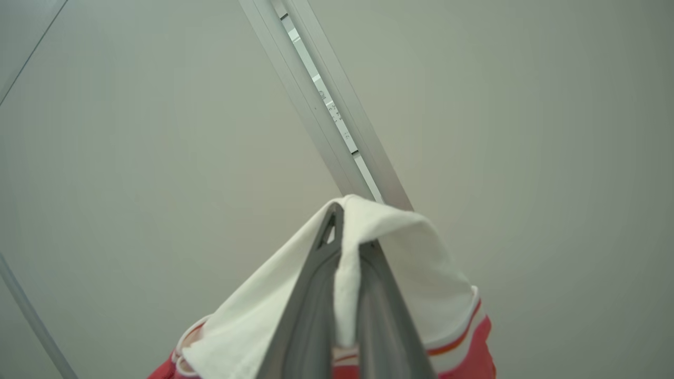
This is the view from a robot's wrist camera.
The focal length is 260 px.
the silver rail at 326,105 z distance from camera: 335 millimetres
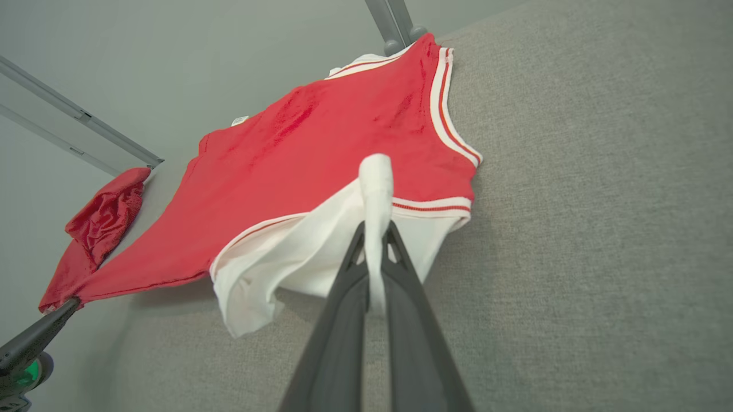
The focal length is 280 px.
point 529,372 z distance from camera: 136 millimetres
